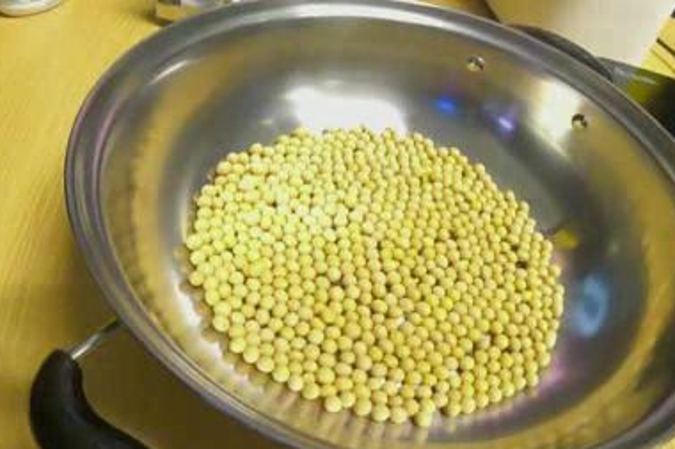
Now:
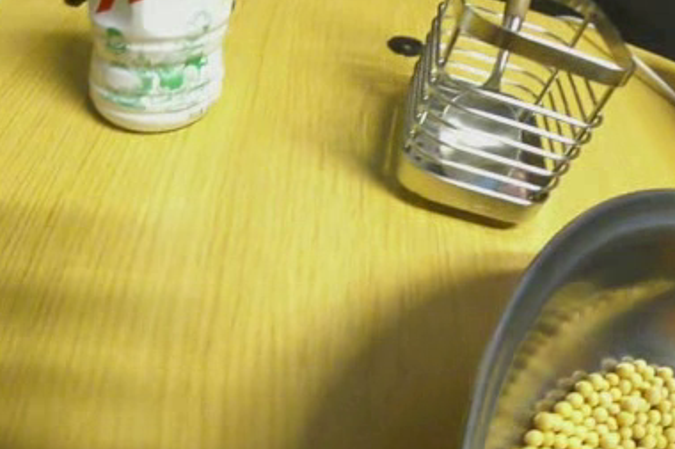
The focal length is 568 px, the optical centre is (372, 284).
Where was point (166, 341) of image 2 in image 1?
[1, 86]
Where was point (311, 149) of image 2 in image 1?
[119, 14]
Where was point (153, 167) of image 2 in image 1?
[21, 29]
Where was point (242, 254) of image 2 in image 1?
[52, 54]
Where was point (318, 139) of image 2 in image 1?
[124, 8]
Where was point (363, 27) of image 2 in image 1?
out of view
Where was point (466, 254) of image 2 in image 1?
hidden
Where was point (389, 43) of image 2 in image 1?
out of view
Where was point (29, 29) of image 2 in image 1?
out of view
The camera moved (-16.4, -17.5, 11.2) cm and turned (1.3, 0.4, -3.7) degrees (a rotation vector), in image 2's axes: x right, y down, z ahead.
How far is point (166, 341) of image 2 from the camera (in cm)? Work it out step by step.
In image 1: (1, 86)
Lens distortion: too large to triangulate
Estimated depth ~ 17.9 cm
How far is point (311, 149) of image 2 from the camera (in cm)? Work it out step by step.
In image 1: (119, 14)
Lens distortion: too large to triangulate
Estimated depth ~ 25.9 cm
